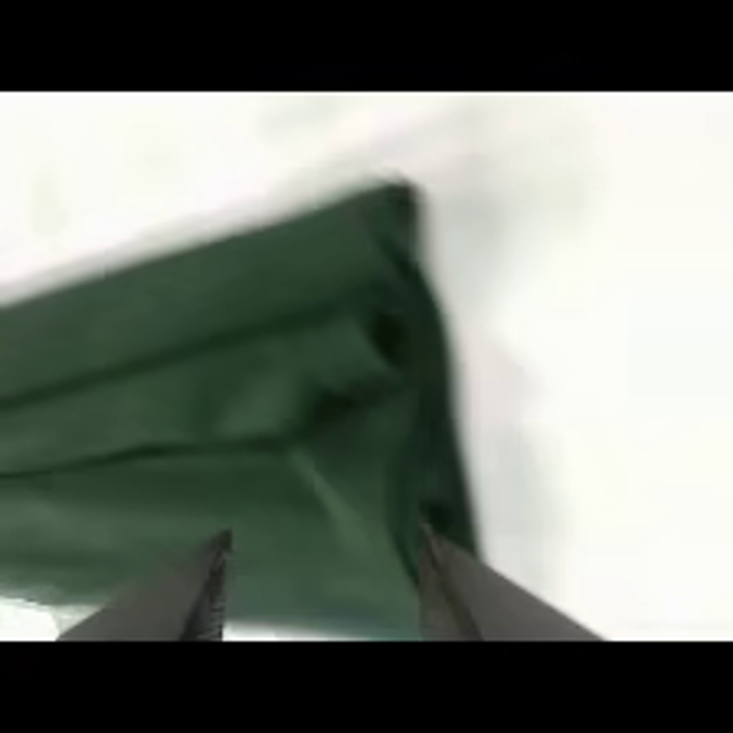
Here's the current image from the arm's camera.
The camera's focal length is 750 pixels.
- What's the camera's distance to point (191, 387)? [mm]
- about 314 mm
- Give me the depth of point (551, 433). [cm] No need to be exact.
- about 24 cm
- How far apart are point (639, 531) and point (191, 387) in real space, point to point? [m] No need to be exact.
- about 0.18 m
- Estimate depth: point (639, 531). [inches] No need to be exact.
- about 9 in
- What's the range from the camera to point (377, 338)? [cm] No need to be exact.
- about 26 cm
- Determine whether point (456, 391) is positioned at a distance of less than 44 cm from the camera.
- yes
